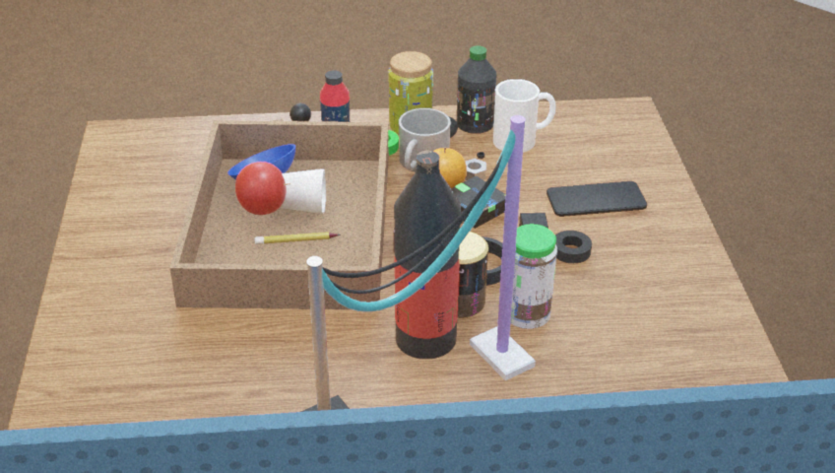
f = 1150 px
distance camera the mug at pixel (519,103)
=> 196 cm
distance camera point (196,376)
=> 158 cm
distance camera the bottle at pixel (415,228)
=> 147 cm
distance camera point (541,297)
=> 162 cm
